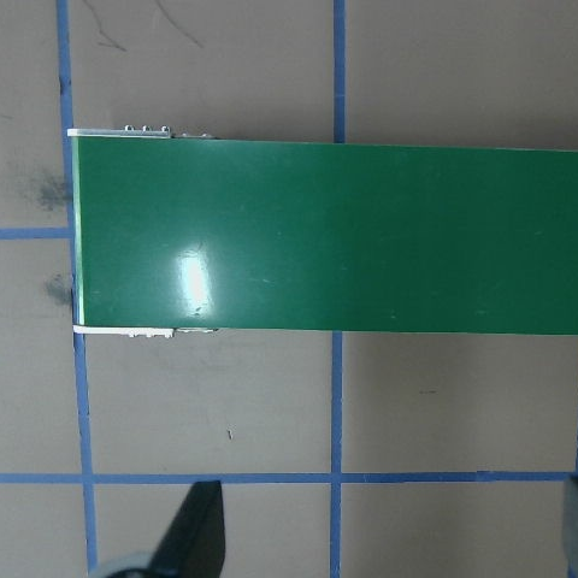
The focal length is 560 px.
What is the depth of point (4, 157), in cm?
49.7
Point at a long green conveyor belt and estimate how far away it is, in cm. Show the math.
Position in the image: (204, 234)
Opposite edges: (399, 330), (401, 147)
Size in pixels = √((401 − 399)² + (330 − 147)²) = 183 px
Physical size ≈ 14.6 cm
Depth = focal length × physical size ÷ size in pixels = 560 × 14.6 ÷ 183 = 44.7 cm
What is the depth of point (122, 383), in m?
0.526
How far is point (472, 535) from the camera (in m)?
0.555
